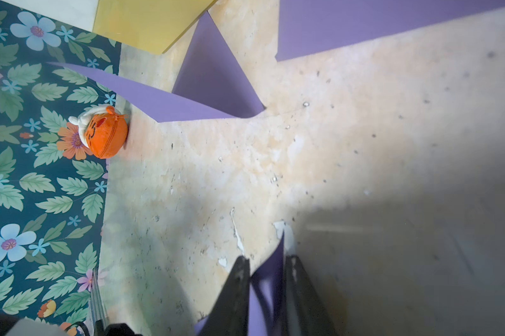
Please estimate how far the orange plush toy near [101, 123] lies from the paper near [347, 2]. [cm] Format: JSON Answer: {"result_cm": 45.4}
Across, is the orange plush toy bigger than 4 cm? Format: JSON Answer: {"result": true}
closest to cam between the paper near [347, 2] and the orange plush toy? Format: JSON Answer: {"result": "paper"}
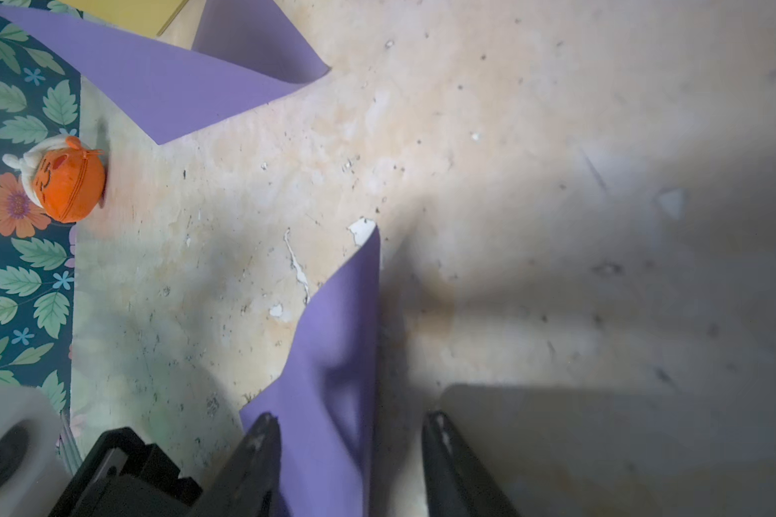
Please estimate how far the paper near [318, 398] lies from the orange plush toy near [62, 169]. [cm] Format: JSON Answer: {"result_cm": 42.4}
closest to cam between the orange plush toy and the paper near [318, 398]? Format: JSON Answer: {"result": "paper"}
